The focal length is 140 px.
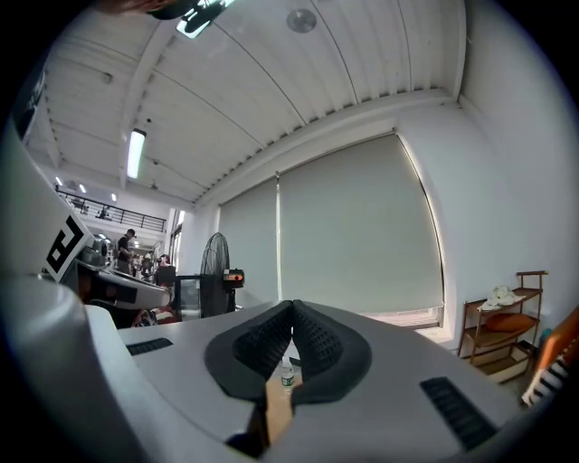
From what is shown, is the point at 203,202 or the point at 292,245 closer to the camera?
the point at 292,245

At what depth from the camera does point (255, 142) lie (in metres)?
2.18

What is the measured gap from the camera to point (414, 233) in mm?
1193

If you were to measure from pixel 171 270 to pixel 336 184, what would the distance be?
4928 mm

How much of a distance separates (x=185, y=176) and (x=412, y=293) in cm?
464.6

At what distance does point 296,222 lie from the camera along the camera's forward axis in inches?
80.99

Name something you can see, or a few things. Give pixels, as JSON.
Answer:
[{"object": "small bottle", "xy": [286, 377]}]

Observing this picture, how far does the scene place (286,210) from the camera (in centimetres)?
220.7

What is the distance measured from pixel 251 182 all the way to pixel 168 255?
744.3 cm

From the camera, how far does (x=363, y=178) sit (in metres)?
1.64

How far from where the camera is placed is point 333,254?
1655mm

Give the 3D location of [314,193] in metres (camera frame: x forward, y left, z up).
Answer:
(1.990, -0.343, 0.552)

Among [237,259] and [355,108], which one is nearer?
[355,108]

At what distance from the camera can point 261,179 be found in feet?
8.65

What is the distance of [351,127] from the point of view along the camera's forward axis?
1.60m

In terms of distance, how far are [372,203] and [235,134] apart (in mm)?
2381

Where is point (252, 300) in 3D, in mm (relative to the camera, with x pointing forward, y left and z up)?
(2219, 679, -1232)

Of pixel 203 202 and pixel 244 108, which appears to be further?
pixel 203 202
